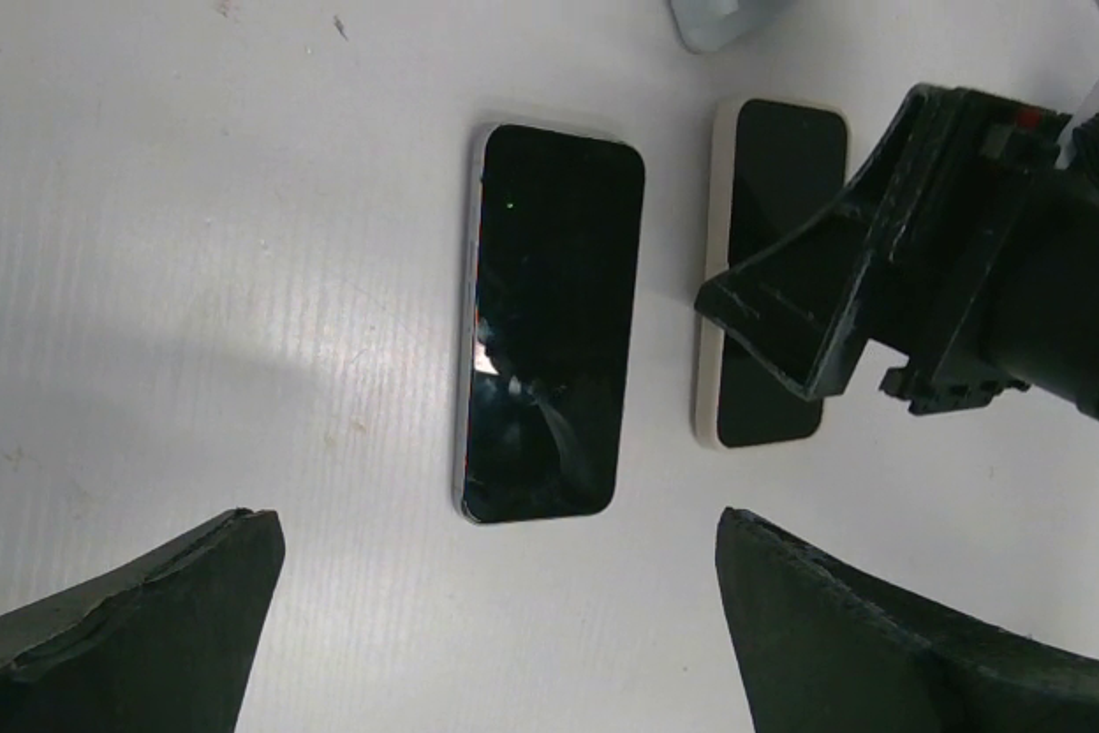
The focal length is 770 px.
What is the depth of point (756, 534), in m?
0.127
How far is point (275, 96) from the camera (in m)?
0.234
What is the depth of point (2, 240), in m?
0.206
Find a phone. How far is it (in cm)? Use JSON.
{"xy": [559, 184], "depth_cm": 27.7}
